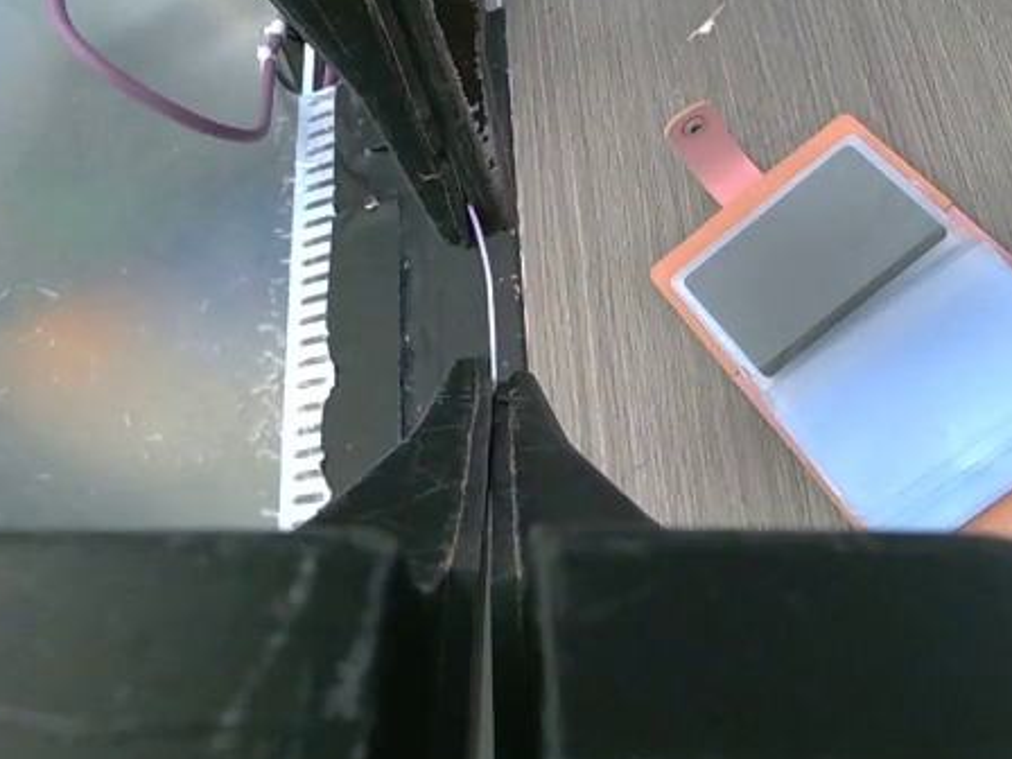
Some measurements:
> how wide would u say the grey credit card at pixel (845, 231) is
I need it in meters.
0.055m
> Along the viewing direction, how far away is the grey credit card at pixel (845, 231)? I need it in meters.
0.336m
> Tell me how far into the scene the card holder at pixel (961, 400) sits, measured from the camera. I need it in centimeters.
29.6cm
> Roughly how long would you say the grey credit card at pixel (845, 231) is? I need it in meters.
0.086m
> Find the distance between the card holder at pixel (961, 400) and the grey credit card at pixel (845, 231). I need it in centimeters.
7.5cm
